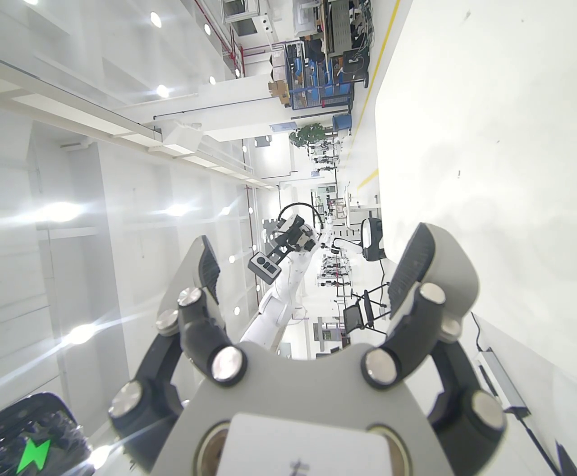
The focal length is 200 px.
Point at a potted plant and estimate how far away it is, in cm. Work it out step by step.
Position in the image: (309, 134)
Endpoints: (290, 139), (324, 131)
Size in the image = √((324 - 290)² + (139 - 131)²) = 35 px
Physical size ≈ 108.7 cm
Distance = focal length · physical size / size in the image = 200 · 108.7 / 35 = 621.1 cm
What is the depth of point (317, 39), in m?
3.833
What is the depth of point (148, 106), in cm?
566.8
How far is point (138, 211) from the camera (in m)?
5.805
